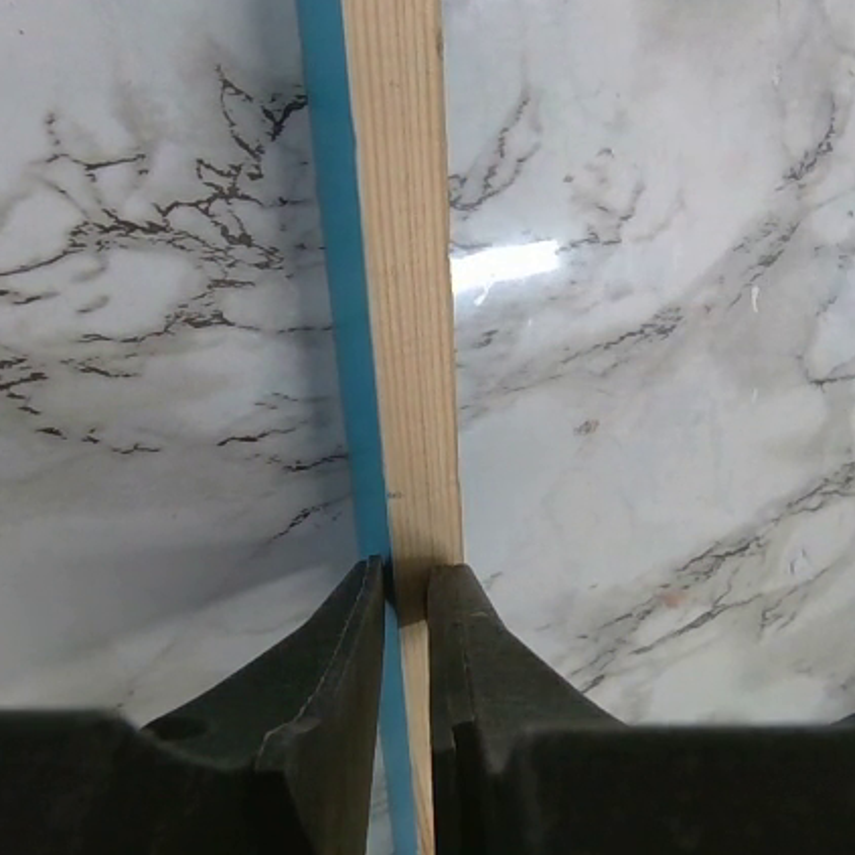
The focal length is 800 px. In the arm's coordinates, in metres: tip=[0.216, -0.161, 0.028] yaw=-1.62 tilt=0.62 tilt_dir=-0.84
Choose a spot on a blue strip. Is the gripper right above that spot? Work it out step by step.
Blue strip: at (349, 306)
Spot straight below the gripper: (379, 544)
Gap right in the picture ≈ -0.008 m
Gap up in the picture ≈ 0.052 m
Picture right, in the arm's axes = (cos(yaw), sin(yaw)) = (cos(-1.62), sin(-1.62)) = (-0.049, -0.999)
Picture up, in the arm's axes = (-sin(yaw), cos(yaw)) = (0.999, -0.049)
Move = gap right × picture right + gap up × picture up = -0.008 × (-0.049, -0.999) + 0.052 × (0.999, -0.049) = (0.052, 0.005) m
Goal = tip + move = (0.216, -0.161) + (0.052, 0.005) = (0.268, -0.156) m
Length of the move = √(0.052² + 0.005²) = 0.052 m
Lined up (within 0.02 m)? 0.052 ≥ 0.02, so no
